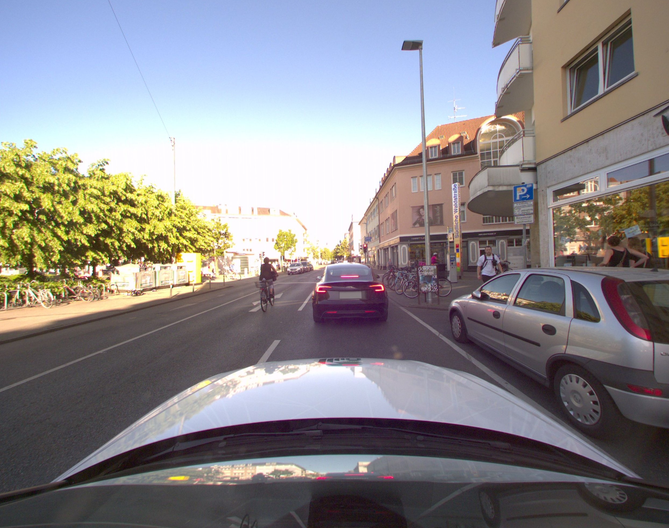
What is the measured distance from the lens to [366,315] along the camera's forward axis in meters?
5.88

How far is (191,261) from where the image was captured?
19709 millimetres

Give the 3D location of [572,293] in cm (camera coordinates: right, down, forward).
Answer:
(229, 28, 250)

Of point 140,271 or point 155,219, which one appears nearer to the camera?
point 140,271

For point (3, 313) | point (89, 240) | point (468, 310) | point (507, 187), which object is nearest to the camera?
point (468, 310)

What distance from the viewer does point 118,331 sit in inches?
258

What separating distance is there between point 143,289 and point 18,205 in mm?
6341

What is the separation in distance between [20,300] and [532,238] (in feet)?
68.2

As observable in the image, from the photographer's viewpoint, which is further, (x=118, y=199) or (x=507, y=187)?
(x=118, y=199)

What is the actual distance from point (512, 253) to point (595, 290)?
25.6 metres

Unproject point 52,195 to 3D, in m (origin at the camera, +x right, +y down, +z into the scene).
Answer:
(-12.28, -2.96, 11.40)

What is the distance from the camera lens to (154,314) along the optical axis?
9.04 metres

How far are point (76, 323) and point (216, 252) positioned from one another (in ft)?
92.8

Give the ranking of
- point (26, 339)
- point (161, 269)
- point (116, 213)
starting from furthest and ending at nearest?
point (161, 269) → point (116, 213) → point (26, 339)

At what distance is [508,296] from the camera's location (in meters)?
3.34

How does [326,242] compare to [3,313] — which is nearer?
[3,313]

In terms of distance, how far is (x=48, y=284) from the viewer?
1138 cm

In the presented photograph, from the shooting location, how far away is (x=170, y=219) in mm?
18240

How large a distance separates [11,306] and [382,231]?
3454 centimetres

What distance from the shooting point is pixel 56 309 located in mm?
9956

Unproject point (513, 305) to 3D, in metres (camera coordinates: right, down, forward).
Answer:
(2.22, 0.51, 3.23)

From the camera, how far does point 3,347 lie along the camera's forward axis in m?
5.83

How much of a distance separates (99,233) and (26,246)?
10.8ft
